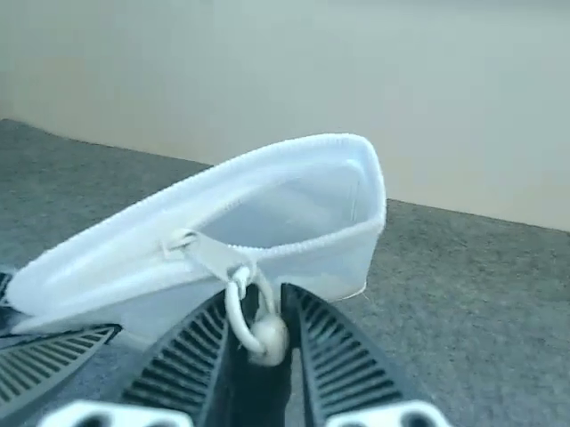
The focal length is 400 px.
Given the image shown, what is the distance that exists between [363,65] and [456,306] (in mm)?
243

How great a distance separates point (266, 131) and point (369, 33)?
6.18 inches

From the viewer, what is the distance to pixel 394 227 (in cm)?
41.7

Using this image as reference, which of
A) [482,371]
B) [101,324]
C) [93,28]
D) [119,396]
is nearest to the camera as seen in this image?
[119,396]

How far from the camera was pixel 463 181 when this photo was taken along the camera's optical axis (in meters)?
0.427

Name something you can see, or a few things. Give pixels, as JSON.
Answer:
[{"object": "pouch", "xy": [286, 204]}]

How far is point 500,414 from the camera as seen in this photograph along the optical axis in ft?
0.822

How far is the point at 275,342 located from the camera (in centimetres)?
11.3

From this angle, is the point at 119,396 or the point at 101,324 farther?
the point at 101,324

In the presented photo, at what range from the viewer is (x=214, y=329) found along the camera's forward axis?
102 millimetres

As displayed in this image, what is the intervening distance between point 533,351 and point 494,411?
64 millimetres

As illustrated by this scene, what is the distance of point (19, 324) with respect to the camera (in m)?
0.150

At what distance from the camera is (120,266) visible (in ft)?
0.459

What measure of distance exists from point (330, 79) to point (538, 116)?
19.9cm

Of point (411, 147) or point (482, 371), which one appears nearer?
point (482, 371)

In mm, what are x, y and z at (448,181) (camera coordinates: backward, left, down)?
(-432, -164, -35)

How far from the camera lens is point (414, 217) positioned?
0.432 m

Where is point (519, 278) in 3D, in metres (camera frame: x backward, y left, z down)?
(-0.356, -0.198, 0.057)
